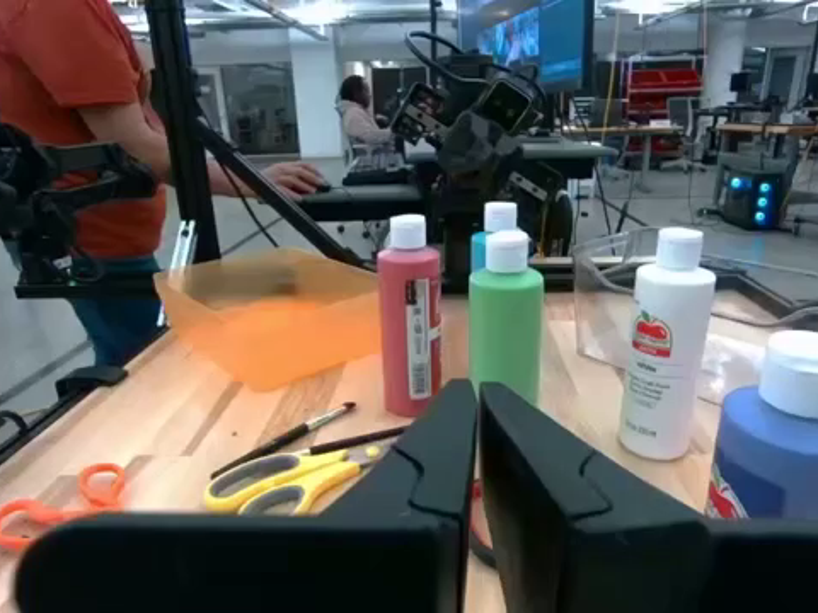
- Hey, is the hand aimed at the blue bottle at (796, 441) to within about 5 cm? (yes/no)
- no
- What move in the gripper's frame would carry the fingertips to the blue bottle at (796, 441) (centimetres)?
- right: 11.4 cm / down: 5.1 cm / forward: 6.3 cm
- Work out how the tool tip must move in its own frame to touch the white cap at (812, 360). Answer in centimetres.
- right: 12.2 cm / down: 2.7 cm / forward: 7.5 cm
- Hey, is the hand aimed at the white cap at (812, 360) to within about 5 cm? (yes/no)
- no
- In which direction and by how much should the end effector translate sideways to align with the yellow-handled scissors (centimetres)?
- left: 11.0 cm
